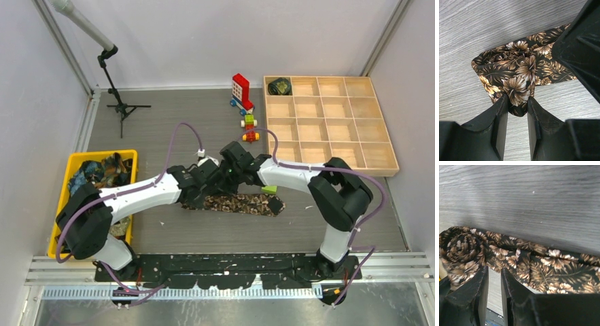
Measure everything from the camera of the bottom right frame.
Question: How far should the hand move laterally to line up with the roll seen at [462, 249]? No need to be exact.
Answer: 4 cm to the left

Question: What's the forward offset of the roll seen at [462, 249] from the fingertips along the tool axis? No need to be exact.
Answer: around 3 cm

